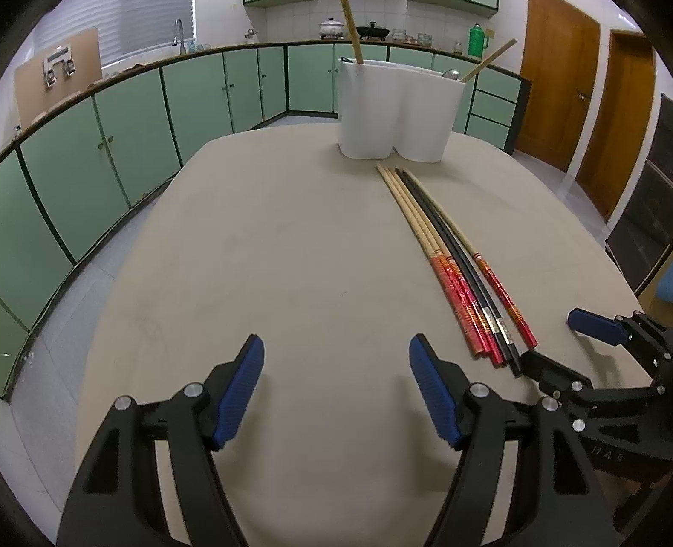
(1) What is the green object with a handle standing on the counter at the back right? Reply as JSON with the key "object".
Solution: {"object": "flask or jug"}
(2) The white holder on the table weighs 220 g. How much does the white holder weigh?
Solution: 220 g
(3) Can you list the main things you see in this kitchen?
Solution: I see a beige table with chopsticks and a white holder on it, gripper fingers, cabinets, a sink tap, pots on the counter, a green flask and brown doors.
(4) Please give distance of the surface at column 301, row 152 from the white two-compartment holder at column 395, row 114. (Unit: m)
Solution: 0.123 metres.
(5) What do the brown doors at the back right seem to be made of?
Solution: They seem to be made of wood.
